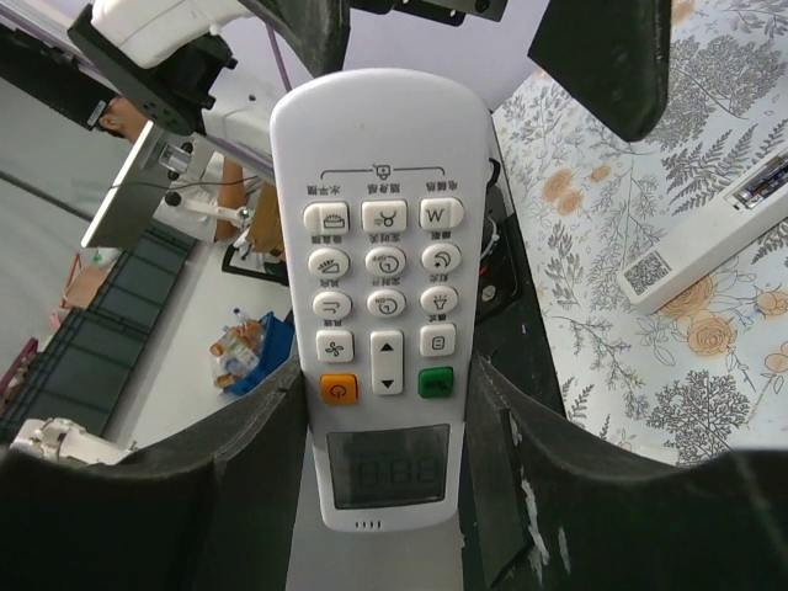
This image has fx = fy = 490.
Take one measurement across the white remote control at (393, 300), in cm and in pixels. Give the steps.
Real size ≈ 4.5 cm
Endpoints: (293, 300), (474, 300)
Apparent size = 474 − 293 = 181 px
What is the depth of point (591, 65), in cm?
14.9
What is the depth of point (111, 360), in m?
2.165
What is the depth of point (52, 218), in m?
2.315
